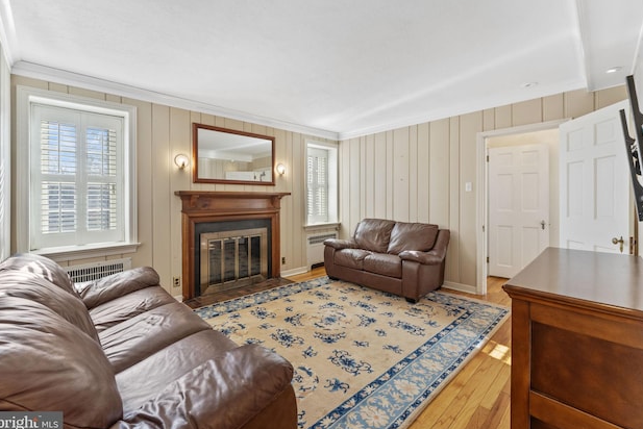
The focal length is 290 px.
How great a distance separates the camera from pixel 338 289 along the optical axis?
12.9 ft

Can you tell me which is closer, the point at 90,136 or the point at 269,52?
the point at 269,52

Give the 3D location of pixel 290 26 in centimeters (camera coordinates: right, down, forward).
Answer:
(-22, -133, 206)

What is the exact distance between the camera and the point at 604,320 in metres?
0.95

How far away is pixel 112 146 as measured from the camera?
3229 millimetres

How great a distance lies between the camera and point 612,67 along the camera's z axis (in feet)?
7.89

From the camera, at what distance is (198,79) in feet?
9.85

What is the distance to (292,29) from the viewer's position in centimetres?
209

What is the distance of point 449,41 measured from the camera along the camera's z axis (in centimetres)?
223

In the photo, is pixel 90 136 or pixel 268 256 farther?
pixel 268 256

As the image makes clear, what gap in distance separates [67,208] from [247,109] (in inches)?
91.5

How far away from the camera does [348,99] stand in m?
3.59

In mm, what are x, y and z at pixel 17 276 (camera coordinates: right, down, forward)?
(-1416, 288, 1370)

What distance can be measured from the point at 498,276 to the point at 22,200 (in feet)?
19.5

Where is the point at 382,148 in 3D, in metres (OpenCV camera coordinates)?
(1.02, -1.09, 4.78)

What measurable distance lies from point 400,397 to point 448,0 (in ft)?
8.14

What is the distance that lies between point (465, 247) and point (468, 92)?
6.35 feet

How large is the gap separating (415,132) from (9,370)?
14.8 feet

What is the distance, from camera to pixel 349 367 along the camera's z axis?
7.04ft

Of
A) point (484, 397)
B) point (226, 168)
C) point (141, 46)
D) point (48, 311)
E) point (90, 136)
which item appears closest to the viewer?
point (48, 311)

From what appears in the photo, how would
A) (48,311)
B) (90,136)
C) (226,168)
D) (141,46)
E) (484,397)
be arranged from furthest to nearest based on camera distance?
1. (226,168)
2. (90,136)
3. (141,46)
4. (484,397)
5. (48,311)

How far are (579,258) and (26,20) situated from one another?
3812 mm

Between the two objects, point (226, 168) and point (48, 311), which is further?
point (226, 168)
